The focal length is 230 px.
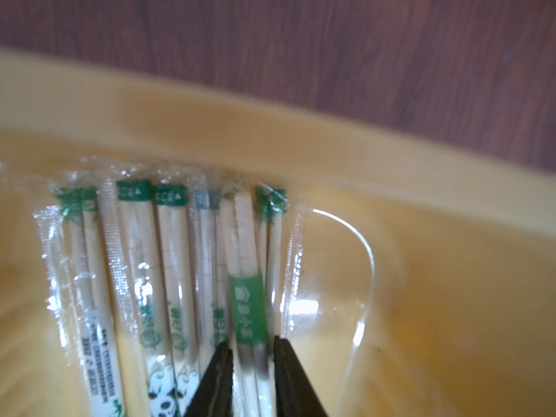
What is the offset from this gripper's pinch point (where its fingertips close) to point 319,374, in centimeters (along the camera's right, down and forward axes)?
(2.7, 2.0, 1.5)

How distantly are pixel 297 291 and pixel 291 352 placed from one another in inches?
0.86

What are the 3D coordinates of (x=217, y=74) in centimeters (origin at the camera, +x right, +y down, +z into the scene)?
(-2.0, -4.1, 7.5)

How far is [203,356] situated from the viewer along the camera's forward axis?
94 mm

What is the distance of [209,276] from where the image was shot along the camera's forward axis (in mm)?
87

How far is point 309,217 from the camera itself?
0.090 metres

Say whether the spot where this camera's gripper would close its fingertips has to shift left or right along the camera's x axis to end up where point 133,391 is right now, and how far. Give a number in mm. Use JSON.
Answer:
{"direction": "left", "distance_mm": 55}

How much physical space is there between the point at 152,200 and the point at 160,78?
0.038 m

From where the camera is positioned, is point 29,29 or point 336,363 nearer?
point 29,29

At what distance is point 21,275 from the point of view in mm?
81

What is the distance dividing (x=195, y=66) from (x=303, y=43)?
35 mm

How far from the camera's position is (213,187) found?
0.267ft

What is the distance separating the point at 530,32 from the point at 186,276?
0.460ft

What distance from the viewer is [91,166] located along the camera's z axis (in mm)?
76

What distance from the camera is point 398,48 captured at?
0.080 metres

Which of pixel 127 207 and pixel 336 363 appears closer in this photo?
pixel 127 207

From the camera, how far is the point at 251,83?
7.7 cm

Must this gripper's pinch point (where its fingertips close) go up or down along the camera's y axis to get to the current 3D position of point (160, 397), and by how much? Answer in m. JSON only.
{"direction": "down", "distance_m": 0.025}

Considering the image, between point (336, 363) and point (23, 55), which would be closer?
point (23, 55)

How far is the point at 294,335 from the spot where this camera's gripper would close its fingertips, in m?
0.017

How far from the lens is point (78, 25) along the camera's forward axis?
0.066m

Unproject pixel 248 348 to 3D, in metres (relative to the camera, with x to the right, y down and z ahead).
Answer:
(-0.012, 0.051, 0.090)

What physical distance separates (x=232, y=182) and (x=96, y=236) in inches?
2.12

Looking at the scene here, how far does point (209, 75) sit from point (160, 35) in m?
0.018

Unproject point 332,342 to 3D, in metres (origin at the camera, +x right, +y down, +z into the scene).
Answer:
(0.024, 0.056, 0.106)
